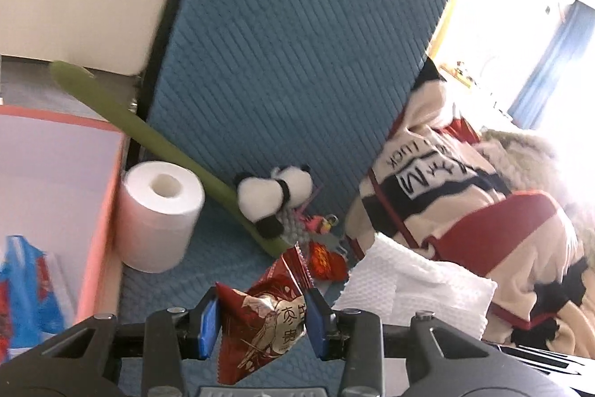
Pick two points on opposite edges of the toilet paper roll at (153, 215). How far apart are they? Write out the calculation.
Physical size ≈ 13.5 cm
Edges: (134, 268), (173, 164)
Apparent size = sqrt((173 - 134)^2 + (268 - 164)^2) = 111 px
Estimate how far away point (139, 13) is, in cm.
33.2
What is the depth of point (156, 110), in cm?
39.6
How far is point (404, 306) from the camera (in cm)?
21.4
